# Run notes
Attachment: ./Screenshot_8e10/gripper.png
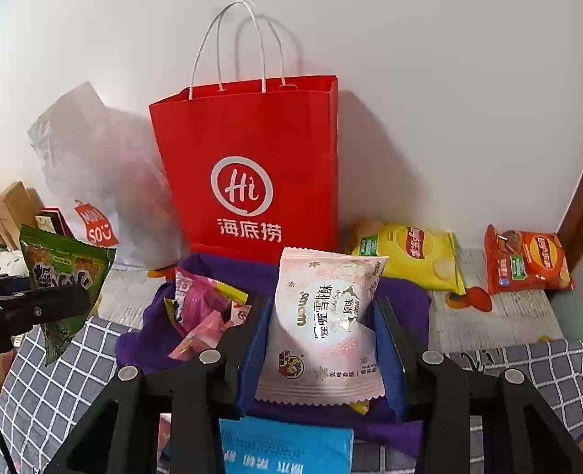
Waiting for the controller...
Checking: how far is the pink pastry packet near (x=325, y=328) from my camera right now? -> 10.1 centimeters
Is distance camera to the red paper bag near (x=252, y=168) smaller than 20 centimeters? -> no
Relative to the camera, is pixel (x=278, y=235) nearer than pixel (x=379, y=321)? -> no
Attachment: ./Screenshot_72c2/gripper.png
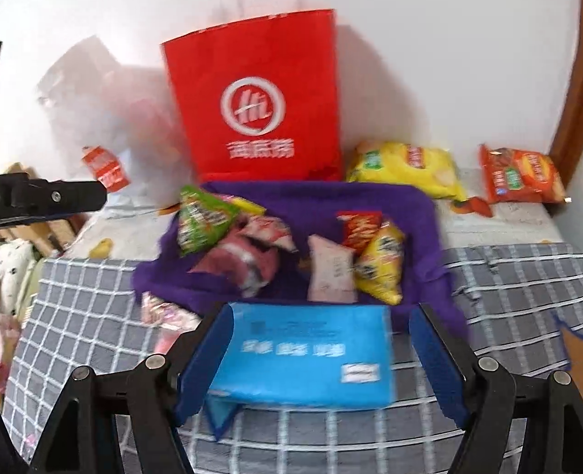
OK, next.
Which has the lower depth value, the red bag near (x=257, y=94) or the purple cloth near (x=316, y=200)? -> the red bag
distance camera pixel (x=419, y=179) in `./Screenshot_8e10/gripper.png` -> 39.3 centimeters
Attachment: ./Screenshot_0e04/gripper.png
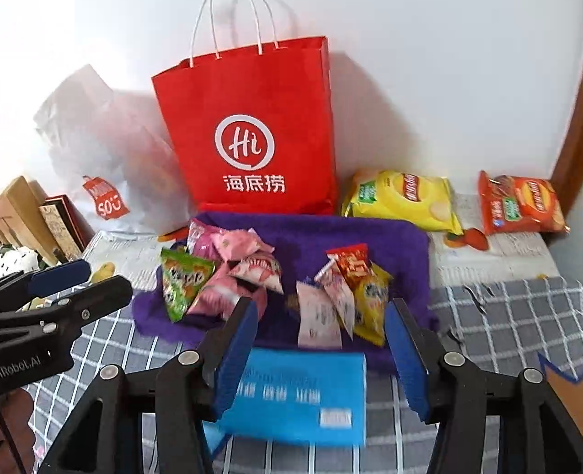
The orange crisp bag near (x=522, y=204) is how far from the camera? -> 36.1 centimeters
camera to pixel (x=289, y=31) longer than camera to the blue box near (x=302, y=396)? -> yes
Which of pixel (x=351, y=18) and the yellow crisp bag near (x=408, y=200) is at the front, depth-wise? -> pixel (x=351, y=18)
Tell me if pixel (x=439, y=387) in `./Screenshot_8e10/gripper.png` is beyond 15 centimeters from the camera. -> no
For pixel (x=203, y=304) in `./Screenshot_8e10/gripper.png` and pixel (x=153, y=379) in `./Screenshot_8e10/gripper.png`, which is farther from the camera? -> pixel (x=203, y=304) in `./Screenshot_8e10/gripper.png`
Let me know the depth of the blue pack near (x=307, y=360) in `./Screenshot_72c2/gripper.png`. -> 20.2 centimeters
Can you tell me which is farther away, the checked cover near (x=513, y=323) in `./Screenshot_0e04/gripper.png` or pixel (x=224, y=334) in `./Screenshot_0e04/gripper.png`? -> the checked cover near (x=513, y=323) in `./Screenshot_0e04/gripper.png`
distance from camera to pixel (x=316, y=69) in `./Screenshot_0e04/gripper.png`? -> 26.1 centimeters
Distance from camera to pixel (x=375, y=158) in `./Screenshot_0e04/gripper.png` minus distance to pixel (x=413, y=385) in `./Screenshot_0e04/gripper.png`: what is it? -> 37.9 centimeters
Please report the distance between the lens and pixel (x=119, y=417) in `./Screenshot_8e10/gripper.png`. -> 5.1 centimeters
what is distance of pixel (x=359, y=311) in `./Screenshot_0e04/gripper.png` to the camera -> 29.0 centimeters
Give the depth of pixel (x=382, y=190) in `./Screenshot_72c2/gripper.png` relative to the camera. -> 38.3 centimeters
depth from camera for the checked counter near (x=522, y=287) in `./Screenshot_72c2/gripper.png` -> 26.1 centimeters
